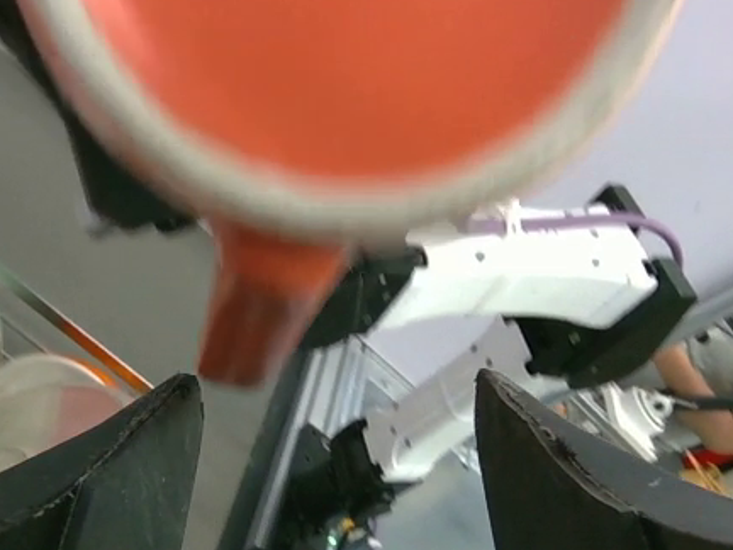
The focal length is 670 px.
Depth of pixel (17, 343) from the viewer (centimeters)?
about 51.1 cm
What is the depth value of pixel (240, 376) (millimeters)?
about 109 mm
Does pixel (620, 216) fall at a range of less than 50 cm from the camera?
yep
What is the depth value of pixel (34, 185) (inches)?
about 26.6 in
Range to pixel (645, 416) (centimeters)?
about 154.0 cm
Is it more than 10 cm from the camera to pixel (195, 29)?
nope
